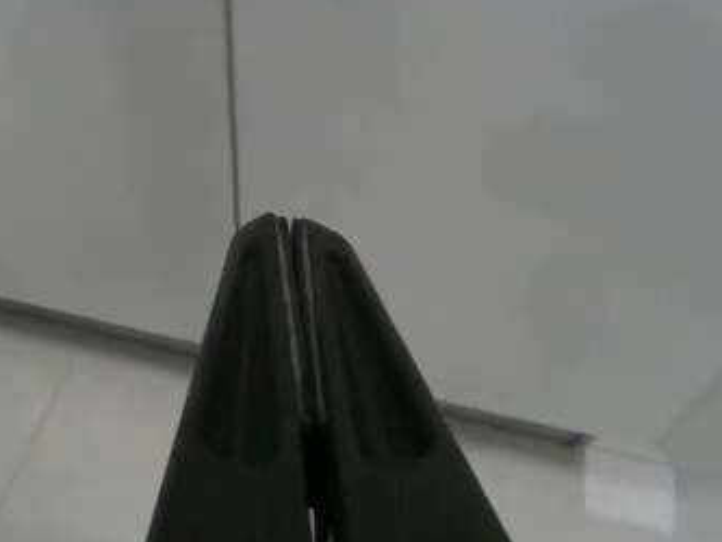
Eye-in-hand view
<question>Find the depth of the spot at pixel (35, 462).
[a] 21.7 cm
[b] 39.8 cm
[c] 134.1 cm
[d] 73.0 cm</question>
<answer>[d]</answer>
<question>the camera and the spot at pixel (48, 118) more than 26 cm apart?
[a] No
[b] Yes</question>
<answer>[b]</answer>
<question>What distance separates the spot at pixel (57, 46) from the spot at pixel (332, 178)?
[a] 22.0 cm
[b] 44.9 cm</question>
<answer>[a]</answer>
